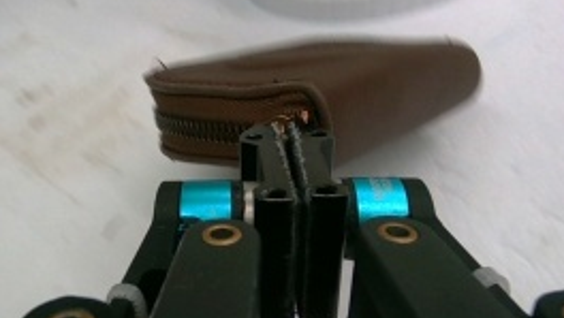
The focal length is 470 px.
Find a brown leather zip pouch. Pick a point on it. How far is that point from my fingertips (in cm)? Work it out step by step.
Where the fingertips would meet: at (281, 214), depth ~ 11.2 cm
Brown leather zip pouch: at (359, 88), depth ~ 14.4 cm
Forward = object depth - fingertip depth = 14.4 - 11.2 = 3.2 cm
Right of the fingertips ~ 2.7 cm
Down from the fingertips ~ -3.7 cm
Straight-line distance = sqrt(forward**2 + right**2 + down**2) = sqrt(3.2**2 + 2.7**2 + (-3.7)**2) = 5.6 cm
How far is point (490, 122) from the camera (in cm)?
18.4
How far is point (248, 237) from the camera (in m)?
0.08
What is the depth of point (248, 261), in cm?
7.0
